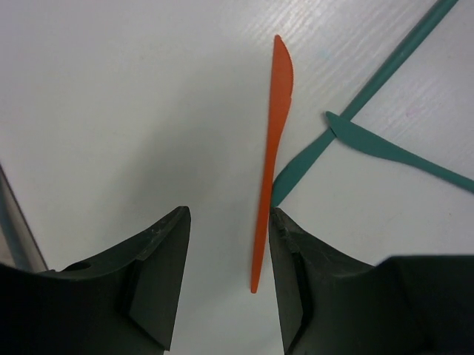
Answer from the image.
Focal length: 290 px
What's the lateral misalignment of the orange utensil relative to the jaws?
(a) right 3.2 cm (b) left 3.2 cm

(a)

Tell me the along-axis distance from the gripper's tips to the orange utensil.
(a) 1.4 cm (b) 4.5 cm (c) 8.1 cm (d) 2.5 cm

(c)

